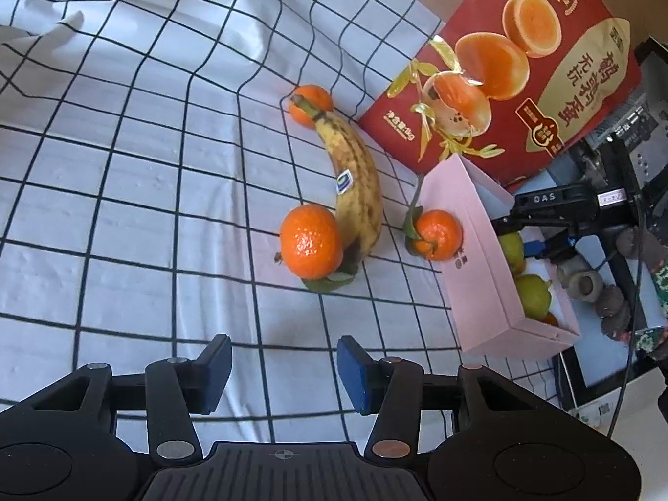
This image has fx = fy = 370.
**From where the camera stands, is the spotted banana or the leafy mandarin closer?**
leafy mandarin

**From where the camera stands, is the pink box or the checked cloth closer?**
checked cloth

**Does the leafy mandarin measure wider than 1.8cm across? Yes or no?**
yes

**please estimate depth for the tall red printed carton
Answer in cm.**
27.8

